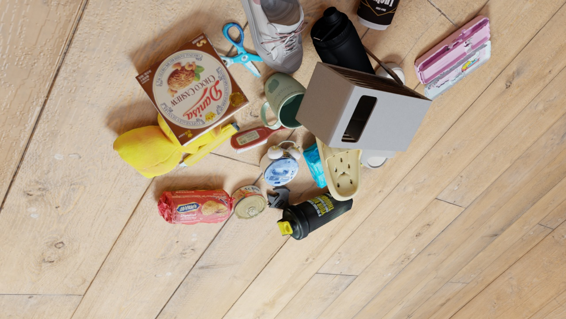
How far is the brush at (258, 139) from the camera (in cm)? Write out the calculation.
Edge pixels: (232, 148), (286, 128)
Physical span across the line of sight ≈ 12.9 cm
Apparent span = √((286 − 232)² + (148 − 128)²) = 58 px
Focal length ≈ 410 px
Distance from the camera = focal length × physical span / apparent span = 410 × 12.9 / 58 = 91.2 cm
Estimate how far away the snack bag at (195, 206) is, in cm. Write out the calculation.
Edge pixels: (157, 208), (233, 206)
Physical span across the line of sight ≈ 17.6 cm
Apparent span = √((233 − 157)² + (208 − 206)²) = 76 px
Distance from the camera = focal length × physical span / apparent span = 410 × 17.6 / 76 = 94.9 cm
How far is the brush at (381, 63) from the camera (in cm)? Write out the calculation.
Edge pixels: (363, 45), (404, 85)
Physical span across the line of sight ≈ 11.7 cm
Apparent span = √((404 − 363)² + (85 − 45)²) = 57 px
Distance from the camera = focal length × physical span / apparent span = 410 × 11.7 / 57 = 84.2 cm
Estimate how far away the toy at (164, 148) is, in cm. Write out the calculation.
Edge pixels: (147, 177), (219, 126)
Physical span across the line of sight ≈ 17.3 cm
Apparent span = √((219 − 147)² + (177 − 126)²) = 88 px
Distance from the camera = focal length × physical span / apparent span = 410 × 17.3 / 88 = 80.6 cm
